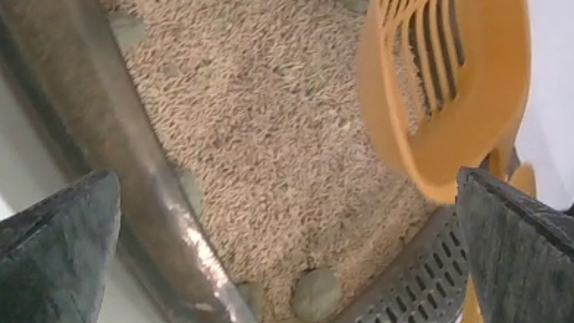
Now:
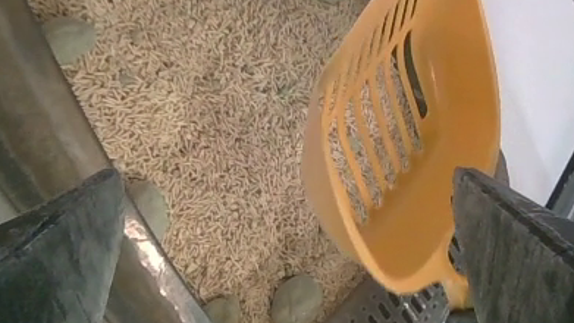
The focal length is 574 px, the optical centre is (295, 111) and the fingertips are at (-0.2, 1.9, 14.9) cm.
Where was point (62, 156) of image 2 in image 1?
[115, 134]
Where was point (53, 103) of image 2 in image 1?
[112, 82]
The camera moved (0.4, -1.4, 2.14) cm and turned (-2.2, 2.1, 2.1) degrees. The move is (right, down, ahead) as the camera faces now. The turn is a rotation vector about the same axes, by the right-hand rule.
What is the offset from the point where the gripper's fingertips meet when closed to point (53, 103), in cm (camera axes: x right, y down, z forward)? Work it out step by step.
In image 1: (112, 82)
Lens distortion: small
Corrected for the turn = (112, 82) rotated by (2.2, -2.1, -2.1) degrees = (87, 67)
Parallax in y = 67 - 103 = -36 px
Pixels from centre = 67 - 111 = -44 px
Depth = (focal length · move down - pixels from centre · move ahead) / parallax = (574 · (-1.4) - (-44) · 2.14) / (-36) = (-803.6 - (-94.16)) / (-36) = -709.44 / (-36) = 19.7 cm
Right of the camera = (x - centre x) · depth / focal length = (53 - 295) · 19.7 / 574 = -8.3 cm
Down from the camera = (y - centre y) · depth / focal length = (103 - 111) · 19.7 / 574 = -0.3 cm
Offset = (right, down, depth) - fingertips = (-8.3, -0.3, 19.7) - (-0.2, 1.9, 14.9) = (-8.1, -2.2, 4.8) cm
Would closing now pinch that exact spot? no
